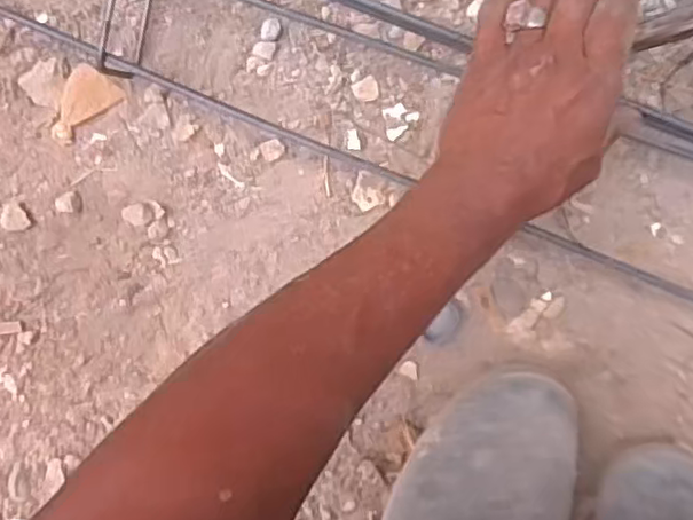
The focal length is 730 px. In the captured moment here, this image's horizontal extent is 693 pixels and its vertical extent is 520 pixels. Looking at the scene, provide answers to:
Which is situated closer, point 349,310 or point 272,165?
point 349,310

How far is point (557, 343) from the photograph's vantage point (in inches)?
21.06

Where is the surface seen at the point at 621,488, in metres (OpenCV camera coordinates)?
(0.176, 0.143, 0.482)

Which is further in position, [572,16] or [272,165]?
[272,165]

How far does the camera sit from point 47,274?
1.781ft

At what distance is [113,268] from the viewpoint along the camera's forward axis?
21.37 inches

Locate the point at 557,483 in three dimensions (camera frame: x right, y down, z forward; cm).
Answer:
(13.6, 14.2, 48.6)

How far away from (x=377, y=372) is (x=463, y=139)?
137 millimetres

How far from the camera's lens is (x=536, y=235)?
532 millimetres

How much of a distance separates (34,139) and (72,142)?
28 mm

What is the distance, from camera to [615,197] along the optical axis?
530 millimetres

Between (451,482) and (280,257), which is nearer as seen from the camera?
(451,482)

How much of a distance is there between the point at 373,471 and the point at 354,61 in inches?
11.67

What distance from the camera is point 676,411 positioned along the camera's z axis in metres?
0.531

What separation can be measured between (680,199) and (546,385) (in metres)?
0.177

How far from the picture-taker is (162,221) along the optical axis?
0.538m

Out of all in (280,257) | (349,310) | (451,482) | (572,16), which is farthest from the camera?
(280,257)

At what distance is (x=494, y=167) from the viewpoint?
1.198 ft

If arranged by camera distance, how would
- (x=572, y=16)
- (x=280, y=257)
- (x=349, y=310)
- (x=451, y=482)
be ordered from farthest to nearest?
(x=280, y=257)
(x=451, y=482)
(x=572, y=16)
(x=349, y=310)

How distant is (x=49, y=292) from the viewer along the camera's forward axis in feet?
1.778

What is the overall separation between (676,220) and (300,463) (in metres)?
0.370

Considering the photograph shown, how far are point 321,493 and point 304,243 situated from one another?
0.574 ft

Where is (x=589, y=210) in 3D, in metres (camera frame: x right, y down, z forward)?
(0.178, -0.038, 0.531)
